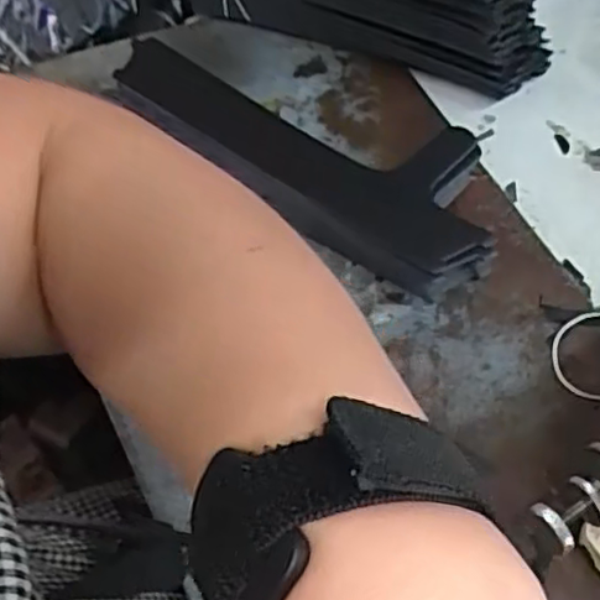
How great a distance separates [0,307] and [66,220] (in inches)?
1.39

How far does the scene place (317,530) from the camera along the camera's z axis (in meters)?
0.136

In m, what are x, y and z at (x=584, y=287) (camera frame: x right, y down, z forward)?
(0.160, -0.007, 0.423)

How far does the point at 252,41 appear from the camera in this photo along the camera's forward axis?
557 mm

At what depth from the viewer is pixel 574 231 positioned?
44.6cm

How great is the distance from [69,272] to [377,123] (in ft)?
1.018

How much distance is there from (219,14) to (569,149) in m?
0.250

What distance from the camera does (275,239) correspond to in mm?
227

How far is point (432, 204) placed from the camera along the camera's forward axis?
0.412m

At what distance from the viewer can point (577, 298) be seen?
16.50 inches

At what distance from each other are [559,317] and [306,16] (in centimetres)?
26.5

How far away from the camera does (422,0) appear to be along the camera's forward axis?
1.581 ft

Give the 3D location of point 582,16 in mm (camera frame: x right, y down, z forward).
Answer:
(201, -197, 558)

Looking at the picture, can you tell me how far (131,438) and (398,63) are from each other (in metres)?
0.297

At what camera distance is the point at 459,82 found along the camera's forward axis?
514 mm

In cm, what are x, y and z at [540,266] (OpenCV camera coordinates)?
(13.6, -1.8, 43.1)

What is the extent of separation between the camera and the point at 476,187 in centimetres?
46.8
